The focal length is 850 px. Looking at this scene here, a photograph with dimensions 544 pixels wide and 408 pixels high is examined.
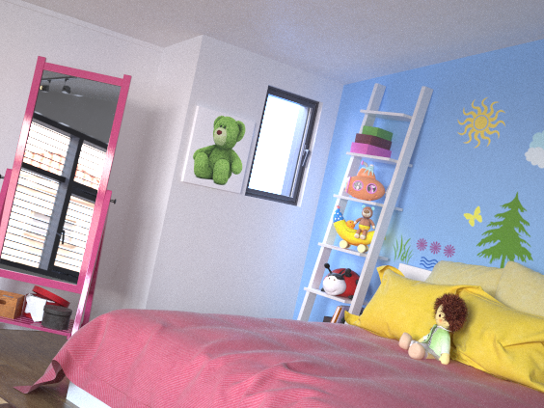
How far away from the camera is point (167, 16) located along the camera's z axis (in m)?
4.58

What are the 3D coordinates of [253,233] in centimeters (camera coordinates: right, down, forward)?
(-12, 19, 532)

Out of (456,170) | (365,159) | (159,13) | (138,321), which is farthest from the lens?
(365,159)

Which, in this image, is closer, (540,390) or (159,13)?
(540,390)

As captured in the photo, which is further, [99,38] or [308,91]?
[308,91]

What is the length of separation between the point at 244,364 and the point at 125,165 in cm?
230

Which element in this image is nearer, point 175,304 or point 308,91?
point 175,304

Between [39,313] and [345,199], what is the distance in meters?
1.94

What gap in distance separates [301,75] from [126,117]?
1146 millimetres

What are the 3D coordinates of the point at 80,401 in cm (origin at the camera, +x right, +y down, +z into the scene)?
(-80, 83, 353)

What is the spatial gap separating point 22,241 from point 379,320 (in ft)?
6.04

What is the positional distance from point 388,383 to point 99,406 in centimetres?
118

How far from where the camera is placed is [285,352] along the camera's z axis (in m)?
3.21

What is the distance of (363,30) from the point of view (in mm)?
4659

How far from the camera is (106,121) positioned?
4.34m

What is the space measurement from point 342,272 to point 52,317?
177 cm

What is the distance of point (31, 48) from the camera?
14.9ft

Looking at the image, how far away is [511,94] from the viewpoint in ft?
15.6

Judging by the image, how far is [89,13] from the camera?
459 centimetres

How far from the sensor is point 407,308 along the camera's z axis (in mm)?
4188

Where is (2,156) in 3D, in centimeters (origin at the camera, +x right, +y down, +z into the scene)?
(-144, -25, 451)

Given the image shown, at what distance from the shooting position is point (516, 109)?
4.72 m

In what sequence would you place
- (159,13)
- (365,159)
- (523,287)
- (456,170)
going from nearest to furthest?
(523,287), (159,13), (456,170), (365,159)
